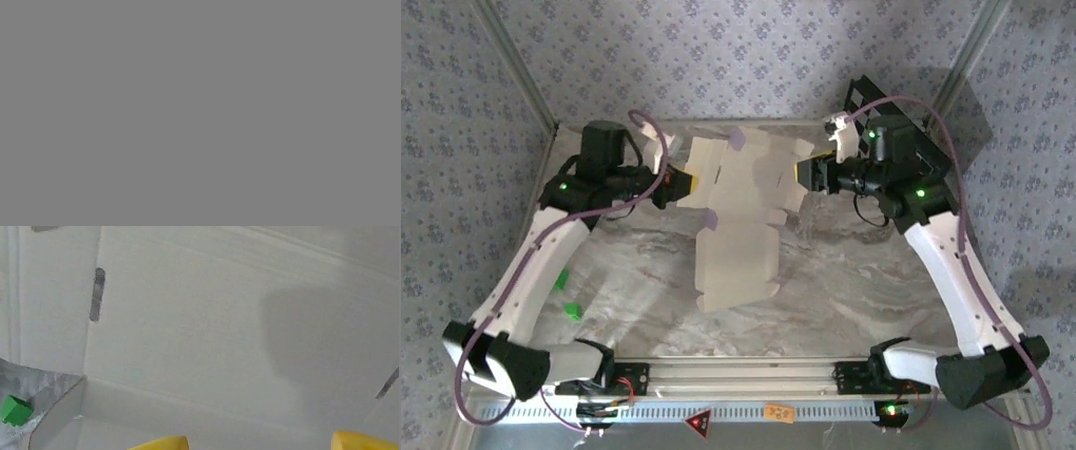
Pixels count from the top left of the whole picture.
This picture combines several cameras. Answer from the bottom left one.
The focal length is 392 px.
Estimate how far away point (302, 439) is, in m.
0.276
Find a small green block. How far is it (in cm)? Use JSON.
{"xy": [18, 410], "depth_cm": 57.6}
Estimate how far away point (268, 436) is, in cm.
27.7
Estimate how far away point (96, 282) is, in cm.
21.7
